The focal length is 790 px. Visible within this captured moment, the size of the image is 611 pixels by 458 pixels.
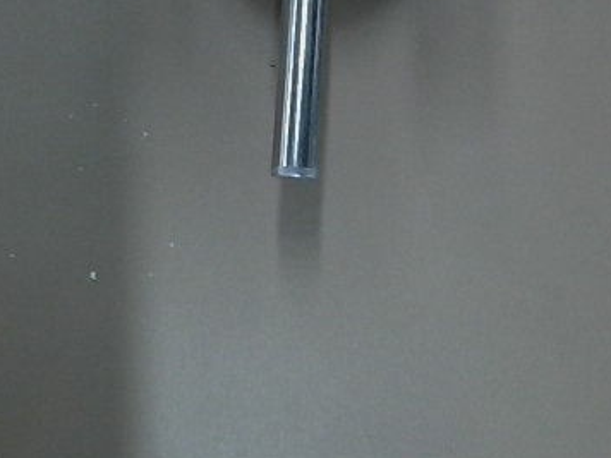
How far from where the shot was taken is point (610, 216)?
0.36 m

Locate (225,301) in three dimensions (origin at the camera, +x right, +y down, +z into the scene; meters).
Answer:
(-0.035, 0.032, 0.353)

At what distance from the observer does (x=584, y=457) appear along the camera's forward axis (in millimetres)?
367

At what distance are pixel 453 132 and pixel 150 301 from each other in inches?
6.03

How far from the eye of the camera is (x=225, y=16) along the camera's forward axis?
1.119 ft

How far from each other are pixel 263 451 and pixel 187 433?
3.4 cm

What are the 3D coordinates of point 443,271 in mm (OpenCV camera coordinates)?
(61, 19, 356)

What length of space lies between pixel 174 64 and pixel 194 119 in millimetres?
26

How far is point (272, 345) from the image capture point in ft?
1.17

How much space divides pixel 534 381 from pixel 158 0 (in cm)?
23.6

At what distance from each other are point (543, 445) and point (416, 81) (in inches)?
6.72

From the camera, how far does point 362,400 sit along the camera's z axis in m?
0.36

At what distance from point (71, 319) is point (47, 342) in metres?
0.01

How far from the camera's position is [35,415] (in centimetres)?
35.3

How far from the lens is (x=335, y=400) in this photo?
359 mm

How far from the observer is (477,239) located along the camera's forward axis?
0.36 m

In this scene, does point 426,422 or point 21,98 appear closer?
point 21,98

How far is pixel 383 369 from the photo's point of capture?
1.179 feet

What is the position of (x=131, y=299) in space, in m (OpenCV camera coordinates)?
(-0.077, 0.031, 0.351)
